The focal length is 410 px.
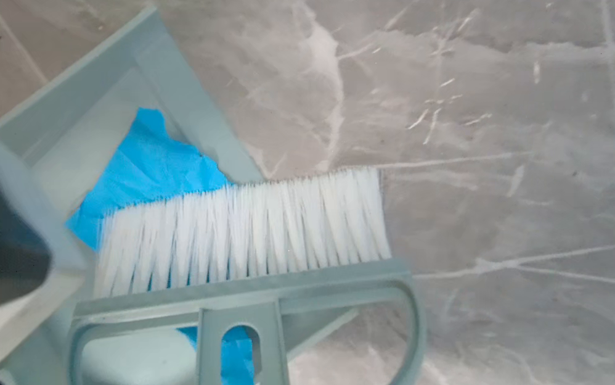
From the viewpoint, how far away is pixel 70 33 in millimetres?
160

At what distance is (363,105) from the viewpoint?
0.536ft

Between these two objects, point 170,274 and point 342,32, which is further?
point 342,32

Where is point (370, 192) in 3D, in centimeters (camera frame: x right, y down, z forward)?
(2.1, 0.0, 15.7)

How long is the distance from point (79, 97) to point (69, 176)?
0.030 meters

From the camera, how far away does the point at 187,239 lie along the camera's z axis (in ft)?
0.468

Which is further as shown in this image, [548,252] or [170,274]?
[548,252]

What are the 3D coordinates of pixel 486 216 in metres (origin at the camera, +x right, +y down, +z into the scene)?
(0.063, 0.008, 0.162)

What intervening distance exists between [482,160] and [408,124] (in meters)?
0.029

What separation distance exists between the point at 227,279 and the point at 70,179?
0.075 m

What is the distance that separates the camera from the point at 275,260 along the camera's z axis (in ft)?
0.463

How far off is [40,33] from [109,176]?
0.214 feet

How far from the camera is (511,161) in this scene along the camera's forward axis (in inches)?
6.47

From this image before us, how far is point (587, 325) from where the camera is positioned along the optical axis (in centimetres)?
16.1

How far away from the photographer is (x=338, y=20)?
165mm

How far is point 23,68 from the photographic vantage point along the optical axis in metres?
0.158

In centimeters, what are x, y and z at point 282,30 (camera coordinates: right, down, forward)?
(-1.1, -5.8, 16.4)

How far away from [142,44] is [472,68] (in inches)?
4.97

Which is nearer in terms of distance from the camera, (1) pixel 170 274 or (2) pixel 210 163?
(1) pixel 170 274

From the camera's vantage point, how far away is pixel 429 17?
16.7 cm

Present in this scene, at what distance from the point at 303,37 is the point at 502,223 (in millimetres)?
98
